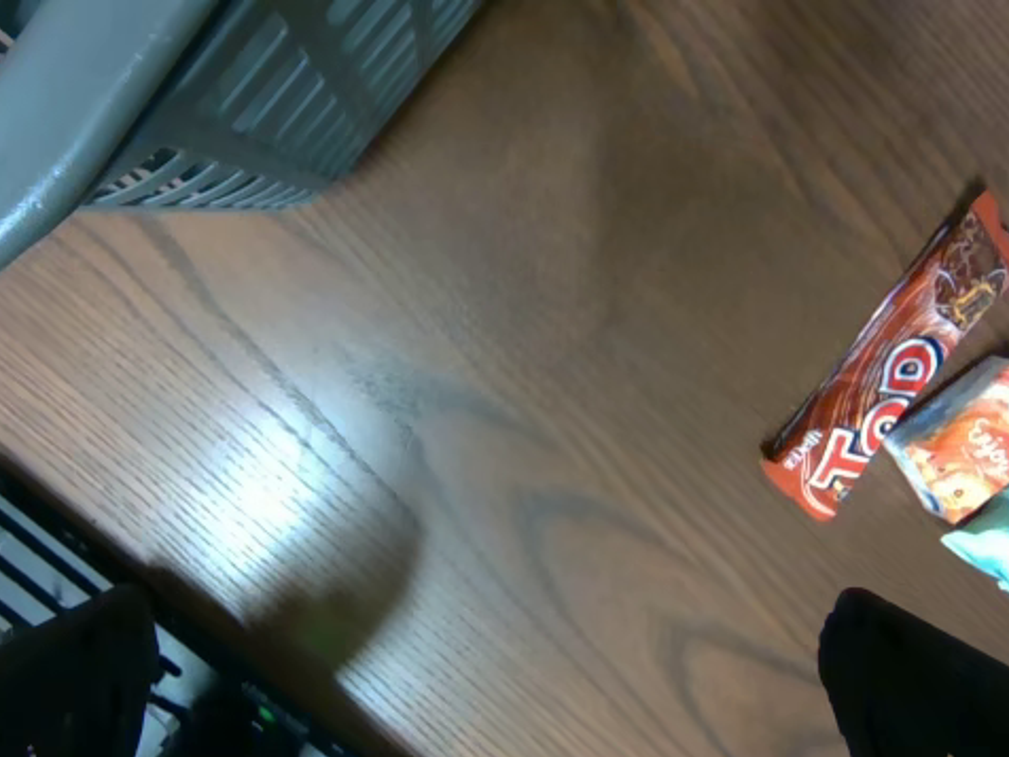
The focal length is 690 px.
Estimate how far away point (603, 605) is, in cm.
38.0
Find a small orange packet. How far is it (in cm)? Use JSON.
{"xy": [969, 444], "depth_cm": 33.4}
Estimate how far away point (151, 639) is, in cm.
9.5
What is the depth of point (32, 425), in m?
0.369
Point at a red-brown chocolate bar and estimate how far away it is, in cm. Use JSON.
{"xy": [969, 266], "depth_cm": 33.6}
